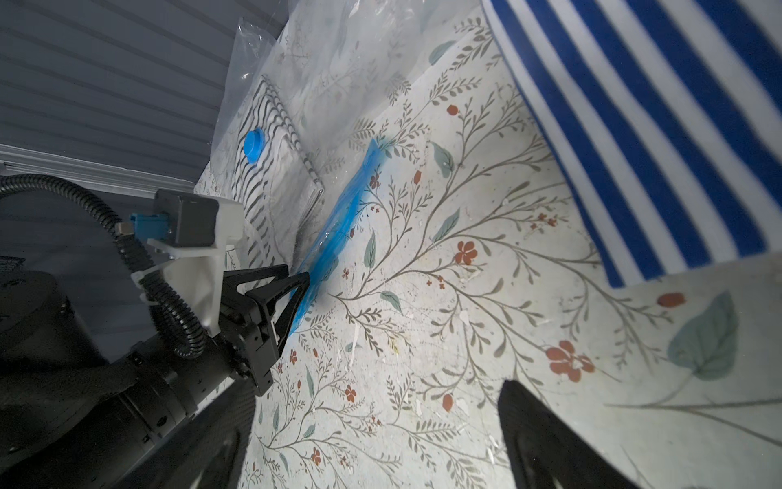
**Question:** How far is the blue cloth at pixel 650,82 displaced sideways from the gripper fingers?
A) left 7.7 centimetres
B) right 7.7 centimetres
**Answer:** B) right 7.7 centimetres

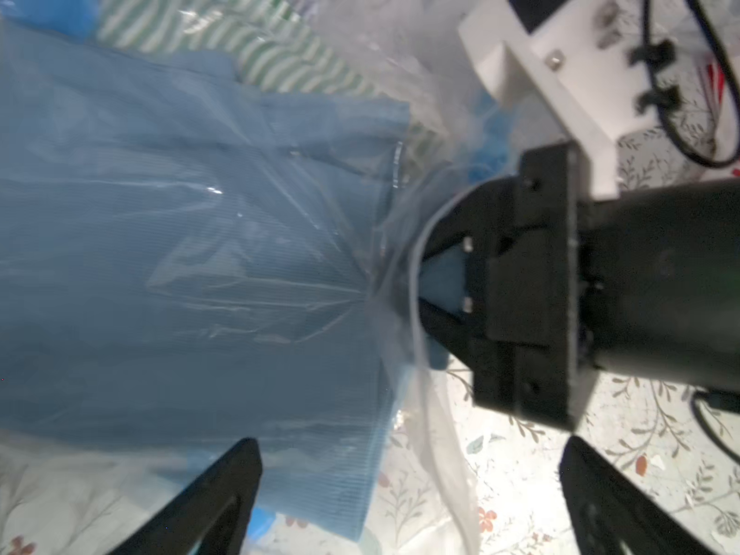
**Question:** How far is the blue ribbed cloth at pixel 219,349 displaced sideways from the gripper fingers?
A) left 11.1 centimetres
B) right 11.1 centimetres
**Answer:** A) left 11.1 centimetres

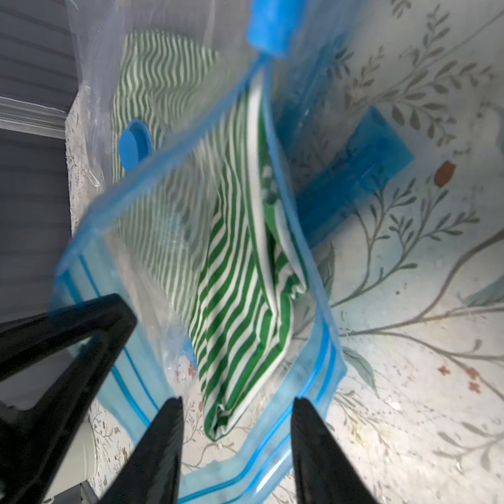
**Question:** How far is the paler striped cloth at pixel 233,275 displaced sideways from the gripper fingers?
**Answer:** left 0.5 centimetres

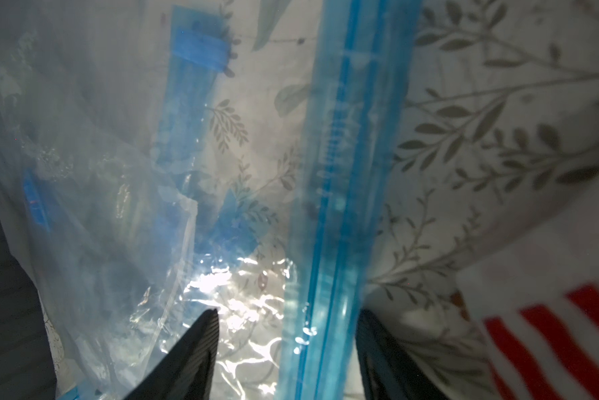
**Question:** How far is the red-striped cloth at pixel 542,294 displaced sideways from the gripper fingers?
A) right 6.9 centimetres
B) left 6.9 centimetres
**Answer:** A) right 6.9 centimetres

